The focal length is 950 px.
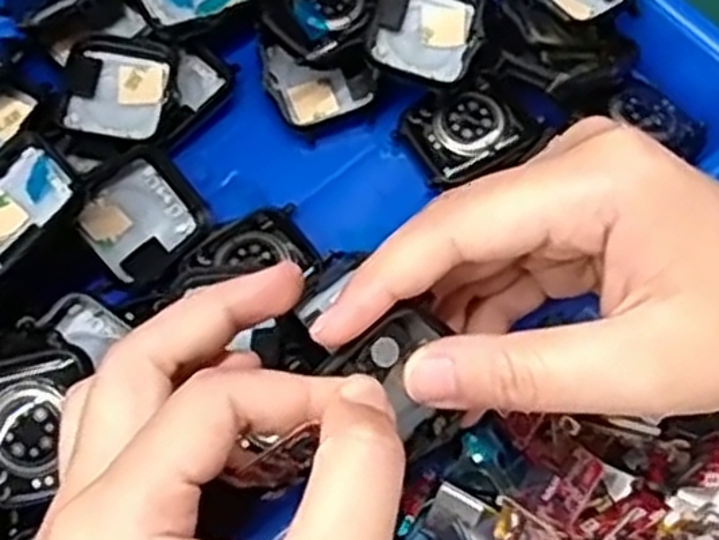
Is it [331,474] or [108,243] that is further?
[108,243]

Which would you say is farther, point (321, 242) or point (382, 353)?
point (321, 242)

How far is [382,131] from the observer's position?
0.336 m

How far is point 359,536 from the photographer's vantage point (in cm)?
19.5

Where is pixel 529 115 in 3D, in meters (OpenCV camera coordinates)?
(0.059, -0.054, 0.331)

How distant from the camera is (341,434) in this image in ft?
0.670

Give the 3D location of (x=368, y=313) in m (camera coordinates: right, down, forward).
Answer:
(0.002, 0.010, 0.226)

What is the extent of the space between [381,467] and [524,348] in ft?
0.151

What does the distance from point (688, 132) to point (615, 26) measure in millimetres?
46

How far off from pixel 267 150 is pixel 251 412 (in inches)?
5.50

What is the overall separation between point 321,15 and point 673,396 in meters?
0.181

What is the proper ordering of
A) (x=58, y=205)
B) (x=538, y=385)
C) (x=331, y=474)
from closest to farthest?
(x=331, y=474)
(x=538, y=385)
(x=58, y=205)

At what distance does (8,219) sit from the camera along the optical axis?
0.969ft

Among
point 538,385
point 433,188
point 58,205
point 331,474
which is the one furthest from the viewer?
point 433,188

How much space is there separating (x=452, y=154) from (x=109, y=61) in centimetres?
12.4

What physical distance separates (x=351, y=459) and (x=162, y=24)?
0.194 metres

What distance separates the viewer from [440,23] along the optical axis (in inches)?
13.15

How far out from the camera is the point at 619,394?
219 mm

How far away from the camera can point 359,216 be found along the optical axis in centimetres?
32.2

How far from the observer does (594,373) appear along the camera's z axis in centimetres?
21.9

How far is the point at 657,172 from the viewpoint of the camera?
0.707ft

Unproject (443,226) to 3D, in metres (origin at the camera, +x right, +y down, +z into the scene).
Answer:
(0.019, -0.010, 0.220)
